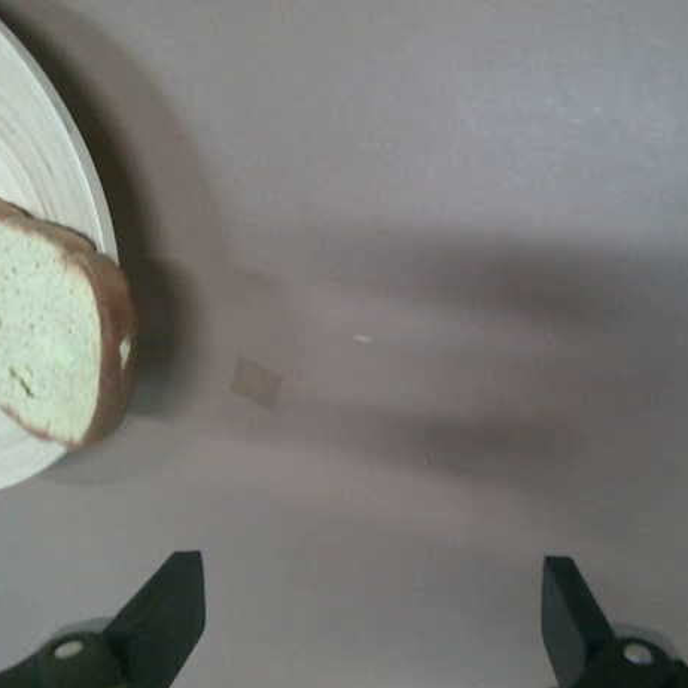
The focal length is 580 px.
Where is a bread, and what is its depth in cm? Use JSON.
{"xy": [34, 335], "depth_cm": 29.1}
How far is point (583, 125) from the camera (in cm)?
25.7
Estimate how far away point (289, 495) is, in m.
0.350
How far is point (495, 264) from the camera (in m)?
0.283
